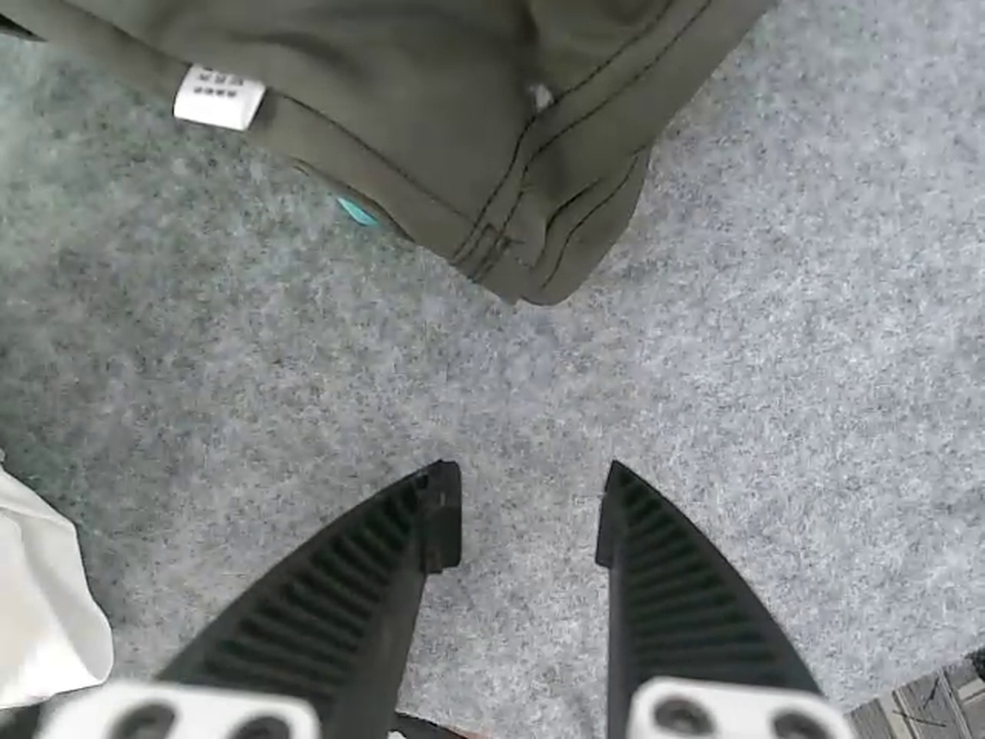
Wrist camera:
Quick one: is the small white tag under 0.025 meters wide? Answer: Yes.
